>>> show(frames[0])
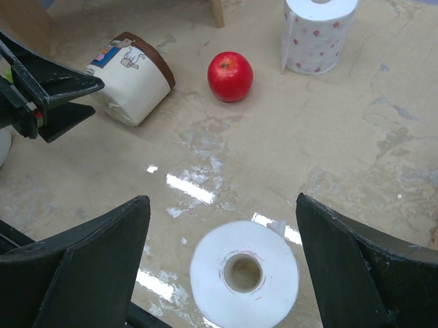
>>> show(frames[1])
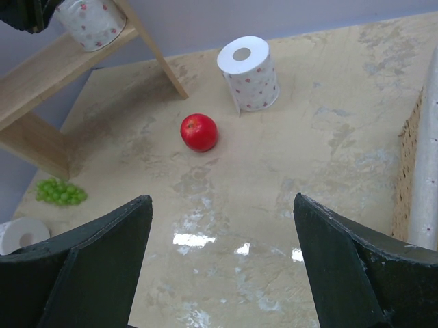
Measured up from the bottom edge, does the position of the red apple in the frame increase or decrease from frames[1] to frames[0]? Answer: Increase.
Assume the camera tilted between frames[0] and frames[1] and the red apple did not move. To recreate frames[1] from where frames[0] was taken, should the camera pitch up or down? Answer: Up.
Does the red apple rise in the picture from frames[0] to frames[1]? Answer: No.
